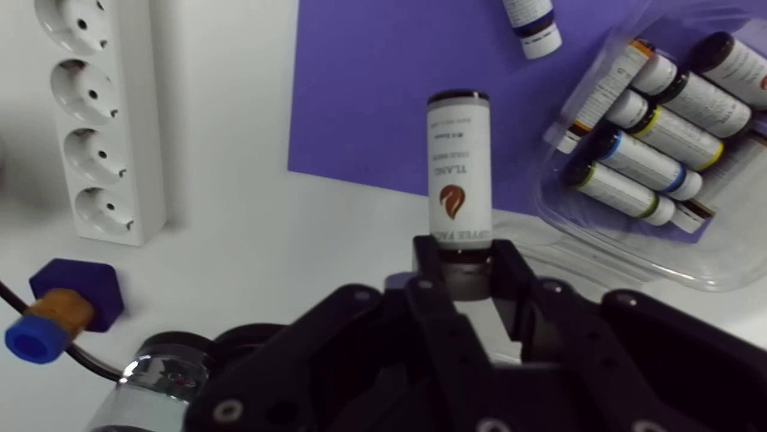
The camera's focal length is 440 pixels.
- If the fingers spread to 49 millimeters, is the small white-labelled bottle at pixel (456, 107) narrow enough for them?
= Yes.
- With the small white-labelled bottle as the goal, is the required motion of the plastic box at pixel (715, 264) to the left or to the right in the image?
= left
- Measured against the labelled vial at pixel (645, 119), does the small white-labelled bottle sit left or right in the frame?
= left
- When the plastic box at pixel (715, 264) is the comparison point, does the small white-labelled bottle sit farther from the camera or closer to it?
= closer
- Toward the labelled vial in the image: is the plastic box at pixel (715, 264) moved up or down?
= up
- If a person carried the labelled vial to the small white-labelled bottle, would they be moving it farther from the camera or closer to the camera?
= closer
